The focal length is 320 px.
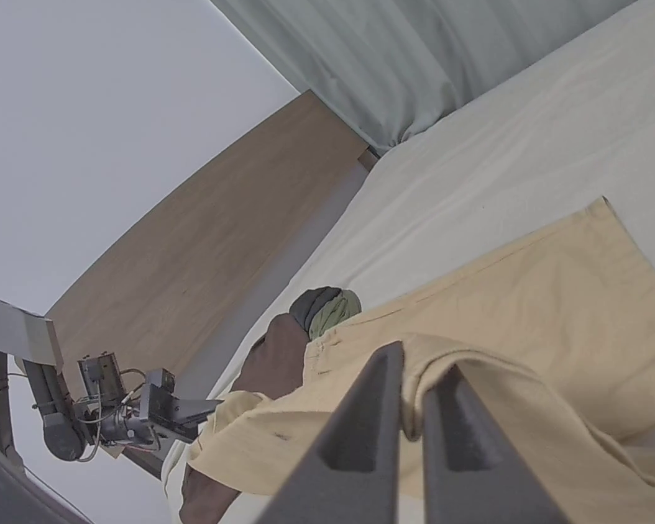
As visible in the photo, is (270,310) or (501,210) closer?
(501,210)

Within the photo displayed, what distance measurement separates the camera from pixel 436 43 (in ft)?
2.994

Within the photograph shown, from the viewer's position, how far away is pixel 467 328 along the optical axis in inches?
13.11

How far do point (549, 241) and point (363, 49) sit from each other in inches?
44.63

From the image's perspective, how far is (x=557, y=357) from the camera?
0.720 feet

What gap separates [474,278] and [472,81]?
36.72 inches

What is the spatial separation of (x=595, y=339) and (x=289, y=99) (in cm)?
148.3

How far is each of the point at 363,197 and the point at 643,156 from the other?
37.32 inches

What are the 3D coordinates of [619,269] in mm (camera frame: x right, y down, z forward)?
(247, 22, 211)

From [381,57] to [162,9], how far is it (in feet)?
3.487

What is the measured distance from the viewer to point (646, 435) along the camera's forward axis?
12.8 cm

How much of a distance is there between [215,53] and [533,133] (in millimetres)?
1379

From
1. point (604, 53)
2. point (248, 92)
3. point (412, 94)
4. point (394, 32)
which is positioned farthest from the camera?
point (248, 92)

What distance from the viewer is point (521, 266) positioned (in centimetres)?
32.2

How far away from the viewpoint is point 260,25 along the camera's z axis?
1.195 meters

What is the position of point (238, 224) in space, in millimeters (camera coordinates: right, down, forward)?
(-309, -120, 1125)

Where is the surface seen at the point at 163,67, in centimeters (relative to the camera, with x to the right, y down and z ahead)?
(-72.6, -74.4, 115.1)

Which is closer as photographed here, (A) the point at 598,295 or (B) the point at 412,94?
(A) the point at 598,295

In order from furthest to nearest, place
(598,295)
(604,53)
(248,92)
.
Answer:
(248,92) → (604,53) → (598,295)

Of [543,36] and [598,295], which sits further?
[543,36]

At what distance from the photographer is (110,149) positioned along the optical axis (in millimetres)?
1043

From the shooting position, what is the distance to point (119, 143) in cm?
105.7

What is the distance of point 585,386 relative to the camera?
185mm
